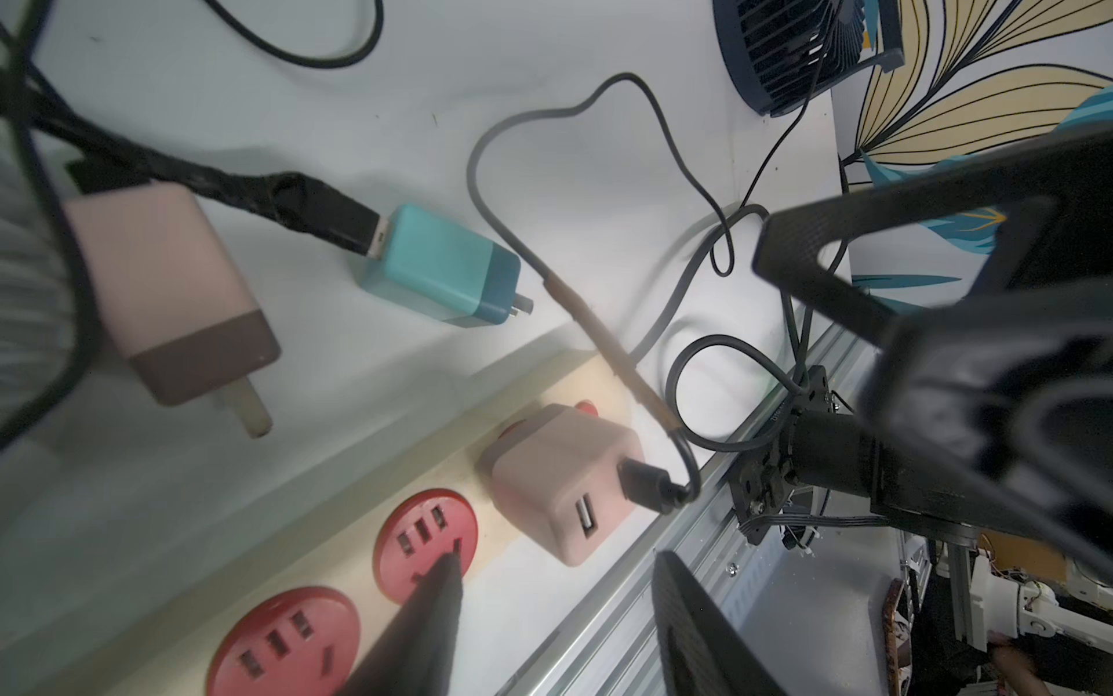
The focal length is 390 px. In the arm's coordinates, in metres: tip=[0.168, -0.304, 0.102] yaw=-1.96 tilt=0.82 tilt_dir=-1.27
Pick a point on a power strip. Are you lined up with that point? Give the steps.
Power strip: pixel (362, 553)
Going straight down, the gripper lands at: (449, 495)
Error right in the image ≈ -0.028 m
Error up in the image ≈ -0.013 m
Image right, in the arm's axes = (cos(yaw), sin(yaw)) = (cos(-1.96), sin(-1.96)) = (-0.379, -0.925)
Image up, in the arm's axes = (-sin(yaw), cos(yaw)) = (0.925, -0.379)
Move = error right × image right + error up × image up = -0.028 × (-0.379, -0.925) + (-0.013) × (0.925, -0.379) = (-0.001, 0.031) m
Goal = tip + move = (0.168, -0.304) + (-0.001, 0.031) = (0.167, -0.273) m
Length of the move = √((-0.001)² + 0.031²) = 0.031 m
Lined up (within 0.02 m)? 0.031 ≥ 0.02, so no
